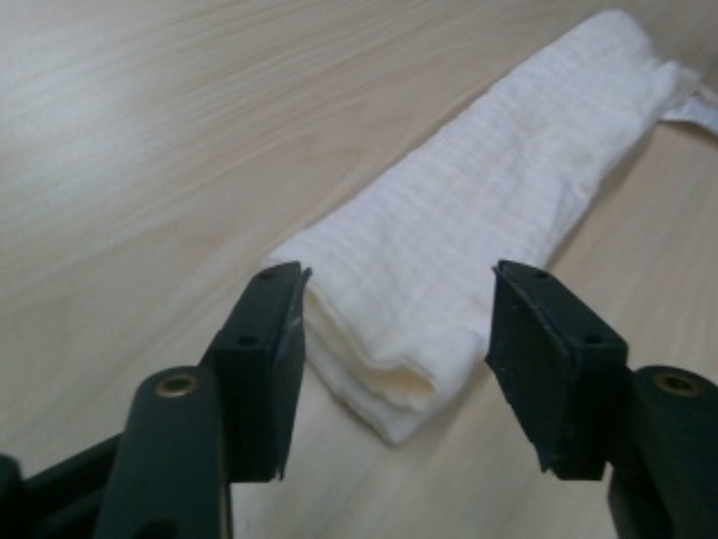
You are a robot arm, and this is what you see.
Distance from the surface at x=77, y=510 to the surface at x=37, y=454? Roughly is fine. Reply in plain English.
distance from the surface at x=37, y=454 to the surface at x=77, y=510 is roughly 9 cm
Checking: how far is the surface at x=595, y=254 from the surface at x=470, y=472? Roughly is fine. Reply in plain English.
Between the surface at x=595, y=254 and the surface at x=470, y=472, the distance is 12 cm.
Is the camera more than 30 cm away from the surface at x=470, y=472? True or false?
False.
